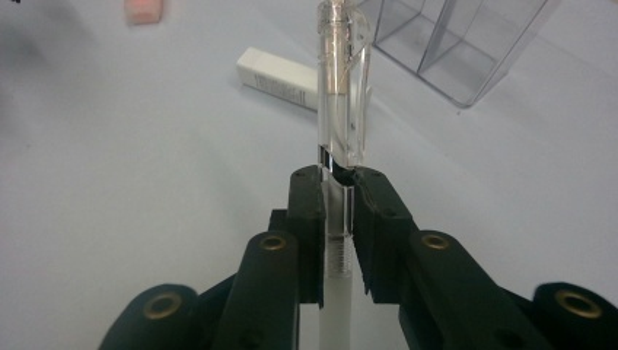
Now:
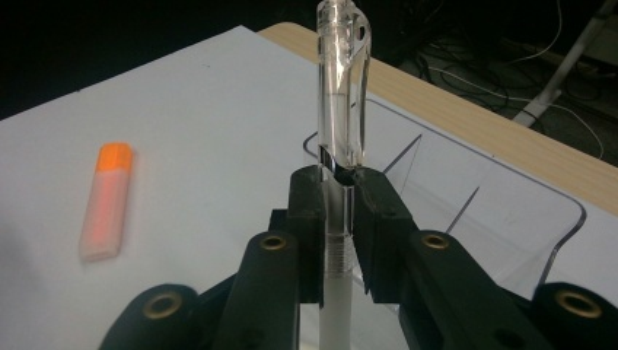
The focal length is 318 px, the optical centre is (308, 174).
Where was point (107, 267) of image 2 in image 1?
[151, 30]
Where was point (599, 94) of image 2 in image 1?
out of view
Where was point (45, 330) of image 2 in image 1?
[105, 67]
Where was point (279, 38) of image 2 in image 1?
out of view
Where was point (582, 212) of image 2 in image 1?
out of view
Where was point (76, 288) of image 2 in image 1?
[126, 42]
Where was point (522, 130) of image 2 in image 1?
out of view
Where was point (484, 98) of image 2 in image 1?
out of view
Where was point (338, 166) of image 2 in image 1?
moved
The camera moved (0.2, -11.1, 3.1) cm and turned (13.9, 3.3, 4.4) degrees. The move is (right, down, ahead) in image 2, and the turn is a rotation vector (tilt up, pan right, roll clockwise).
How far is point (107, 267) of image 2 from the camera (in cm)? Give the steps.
Match in image 1: (151, 30)
Lens distortion: small
With the camera's turn undone = (151, 30) rotated by (-13.9, -3.3, -4.4) degrees = (132, 125)
Disparity in y = 125 − 267 = -142 px
Pixels from centre = 125 − 174 = -49 px
Depth = (focal length × move down − pixels from centre × move ahead) ÷ disparity = (318 × (-11.1) − (-49) × 3.1) ÷ (-142) = (-3529.8 − (-151.9)) ÷ (-142) = -3377.9 ÷ (-142) = 23.8 cm
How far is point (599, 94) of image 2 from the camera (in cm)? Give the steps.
Match in image 1: out of view, so can't triangulate
Depth by eye ≈ 152.4 cm
